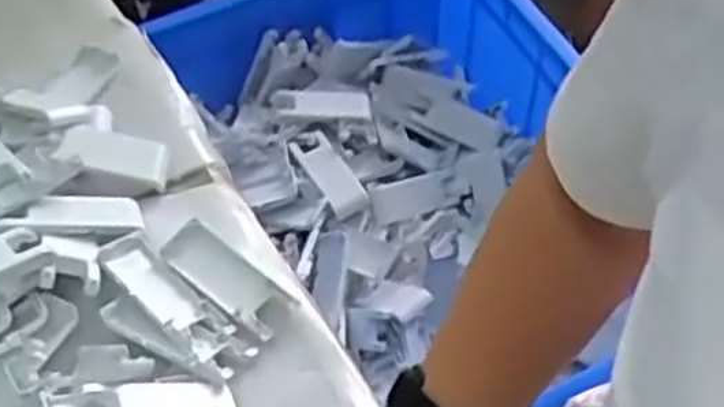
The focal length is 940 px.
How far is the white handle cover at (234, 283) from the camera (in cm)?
67.0
